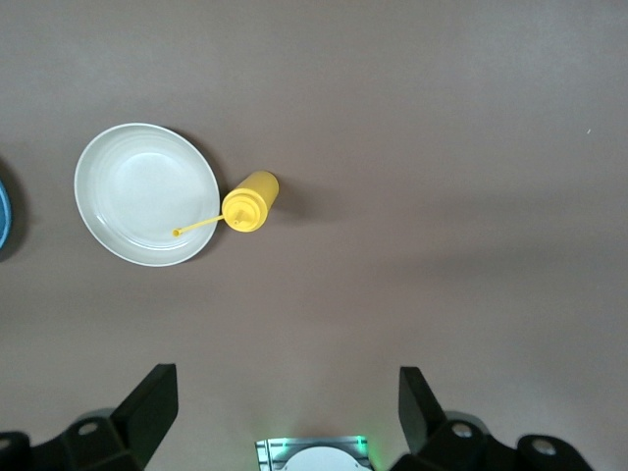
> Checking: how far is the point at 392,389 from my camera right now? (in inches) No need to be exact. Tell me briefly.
25 inches or so.
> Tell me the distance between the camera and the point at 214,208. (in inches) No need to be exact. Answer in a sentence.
Its depth is about 21 inches.
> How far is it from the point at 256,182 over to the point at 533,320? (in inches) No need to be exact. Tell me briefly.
Roughly 19 inches.
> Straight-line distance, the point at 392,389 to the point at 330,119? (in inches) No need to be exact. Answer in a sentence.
That's roughly 17 inches.
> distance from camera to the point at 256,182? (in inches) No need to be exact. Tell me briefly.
Estimated at 18 inches.
